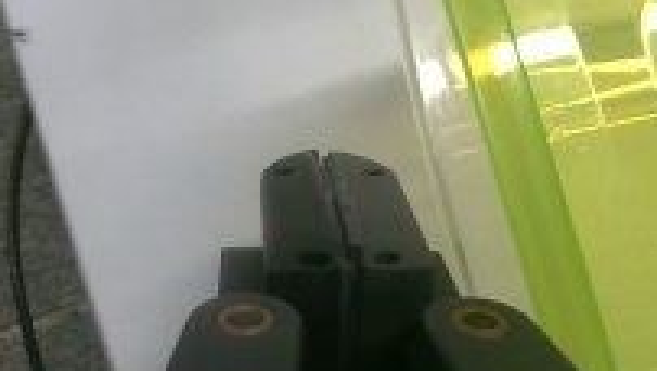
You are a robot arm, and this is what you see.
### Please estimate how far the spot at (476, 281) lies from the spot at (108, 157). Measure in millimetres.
I'd say 80 mm.

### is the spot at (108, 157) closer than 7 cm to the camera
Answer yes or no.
No.

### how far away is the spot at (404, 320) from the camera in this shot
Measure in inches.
Roughly 3.4 in from the viewpoint.

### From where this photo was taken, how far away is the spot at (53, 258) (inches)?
Roughly 30.8 in from the viewpoint.

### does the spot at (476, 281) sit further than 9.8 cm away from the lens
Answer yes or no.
Yes.

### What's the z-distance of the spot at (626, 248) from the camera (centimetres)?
Maybe 15.9 cm.

